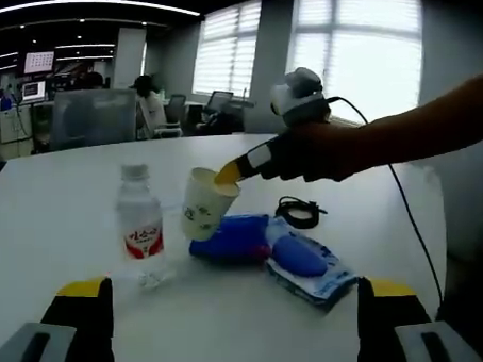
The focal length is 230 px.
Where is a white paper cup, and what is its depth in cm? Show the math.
Pixel: (209, 200)
Endpoints: (185, 195), (221, 217)
Apparent size = sqrt((221 - 185)^2 + (217 - 195)^2) = 42 px
True size ≈ 5.3 cm
Depth = focal length * true size / apparent size = 230 * 5.3 / 42 = 29.0 cm
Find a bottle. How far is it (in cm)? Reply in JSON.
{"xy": [138, 208], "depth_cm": 22.4}
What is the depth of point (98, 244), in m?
0.314
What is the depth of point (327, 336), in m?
0.214
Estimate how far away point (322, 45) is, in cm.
226.9
